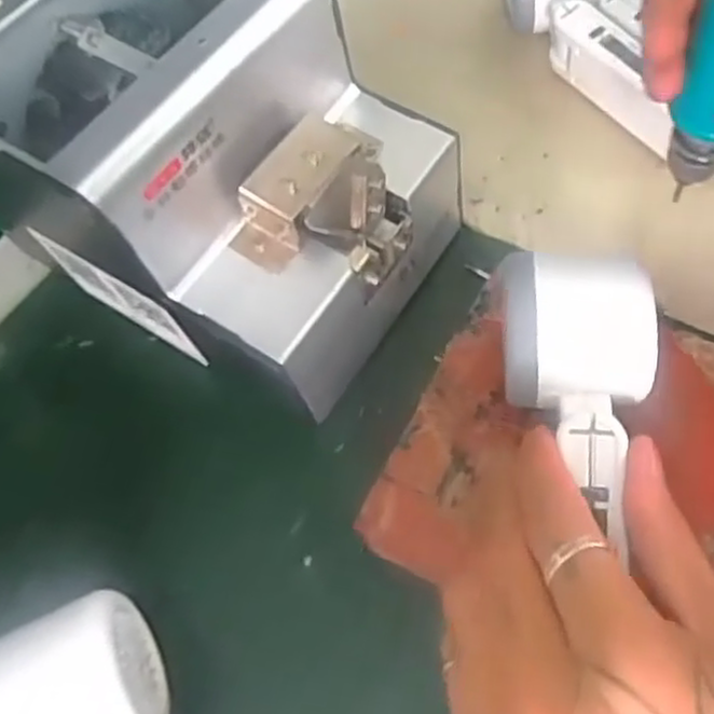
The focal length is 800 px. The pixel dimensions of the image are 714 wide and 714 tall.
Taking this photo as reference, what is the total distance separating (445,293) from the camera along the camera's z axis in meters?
0.39

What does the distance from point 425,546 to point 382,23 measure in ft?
1.00

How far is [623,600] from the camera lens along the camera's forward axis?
212mm

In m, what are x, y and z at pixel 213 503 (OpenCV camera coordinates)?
(-0.057, 0.058, 0.362)

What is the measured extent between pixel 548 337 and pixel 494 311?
0.193 feet

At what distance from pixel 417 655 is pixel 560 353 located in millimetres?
135

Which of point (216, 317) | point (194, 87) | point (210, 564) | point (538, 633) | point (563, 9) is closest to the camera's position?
point (538, 633)

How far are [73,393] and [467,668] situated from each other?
0.754 feet

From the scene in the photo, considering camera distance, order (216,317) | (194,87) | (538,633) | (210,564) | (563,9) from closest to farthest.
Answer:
(538,633) < (194,87) < (216,317) < (210,564) < (563,9)

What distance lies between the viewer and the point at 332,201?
0.31 m

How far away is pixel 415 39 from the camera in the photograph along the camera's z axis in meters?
0.45

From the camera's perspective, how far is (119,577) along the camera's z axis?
35.4cm

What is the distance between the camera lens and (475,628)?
24.4cm

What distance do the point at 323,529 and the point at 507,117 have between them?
23.3cm

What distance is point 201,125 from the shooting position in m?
0.28

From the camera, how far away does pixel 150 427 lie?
1.235ft

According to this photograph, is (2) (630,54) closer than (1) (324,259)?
No

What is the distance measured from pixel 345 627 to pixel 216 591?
53mm

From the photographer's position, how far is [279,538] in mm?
357

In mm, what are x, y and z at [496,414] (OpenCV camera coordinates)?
(56, 22, 319)

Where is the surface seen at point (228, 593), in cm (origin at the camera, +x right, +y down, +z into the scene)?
(-4.8, 9.1, 34.8)

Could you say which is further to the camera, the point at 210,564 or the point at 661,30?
the point at 210,564

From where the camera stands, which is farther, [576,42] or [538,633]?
[576,42]
